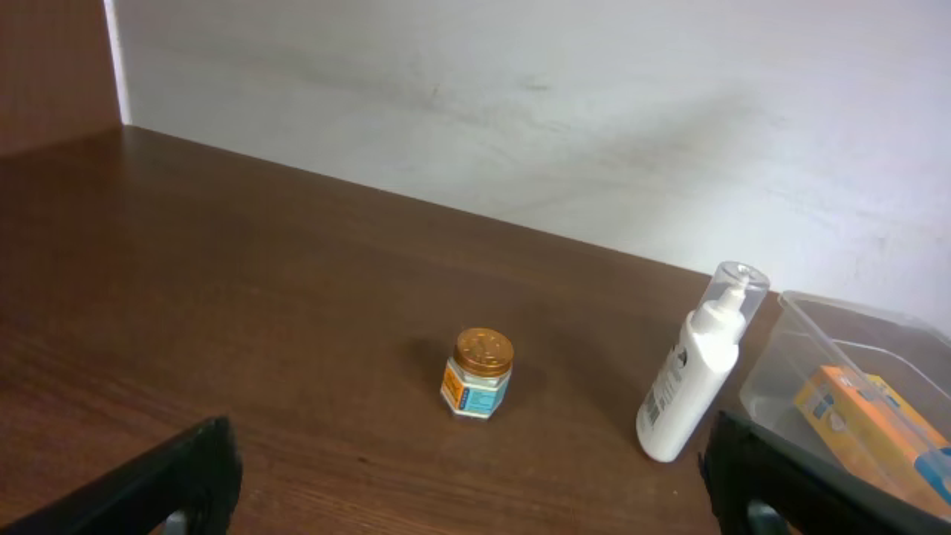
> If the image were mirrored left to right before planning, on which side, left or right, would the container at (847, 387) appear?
Left.
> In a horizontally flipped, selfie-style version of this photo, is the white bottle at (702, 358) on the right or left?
Left.
